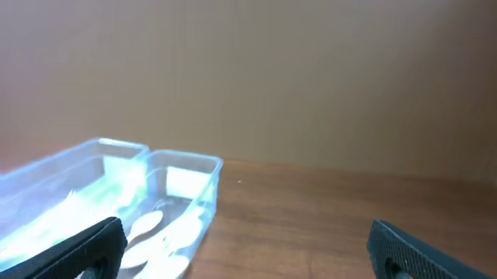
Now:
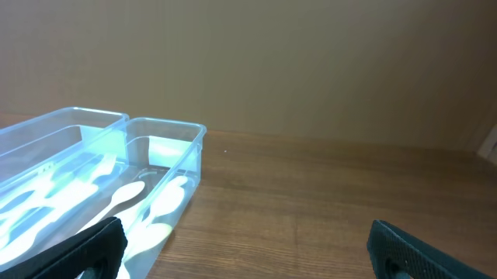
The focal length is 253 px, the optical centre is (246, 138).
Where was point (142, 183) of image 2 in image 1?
[160, 213]
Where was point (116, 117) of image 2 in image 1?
[138, 149]
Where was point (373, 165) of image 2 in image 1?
[386, 197]
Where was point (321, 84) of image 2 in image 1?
[332, 116]
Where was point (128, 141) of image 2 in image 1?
[148, 172]
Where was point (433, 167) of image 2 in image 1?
[448, 201]
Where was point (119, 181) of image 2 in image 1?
[138, 211]
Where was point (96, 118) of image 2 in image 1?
[119, 149]
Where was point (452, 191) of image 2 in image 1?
[469, 227]
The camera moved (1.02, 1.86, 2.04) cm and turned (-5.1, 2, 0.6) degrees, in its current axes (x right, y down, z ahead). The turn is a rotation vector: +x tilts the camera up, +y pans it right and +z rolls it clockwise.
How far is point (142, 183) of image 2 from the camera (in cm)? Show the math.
In image 1: (160, 213)
Lens distortion: small
Without the rotation = (160, 213) rotated by (5.1, -2, -0.6) degrees = (153, 191)
Parallax in x = 153 − 142 = 11 px
Pixels from centre = 153 − 246 = -93 px
Depth = (focal length × move right − pixels from centre × move ahead) ÷ parallax = (253 × 1.02 − (-93) × 2.04) ÷ 11 = (258.06 − (-189.72)) ÷ 11 = 447.78 ÷ 11 = 40.7 cm
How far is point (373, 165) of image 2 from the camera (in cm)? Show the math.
In image 1: (386, 197)
Lens distortion: small
Without the rotation = (386, 197) rotated by (5.1, -2, -0.6) degrees = (373, 171)
Parallax in y = 171 − 165 = 6 px, too small to triangulate
Depth by eye ≈ 53.4 cm
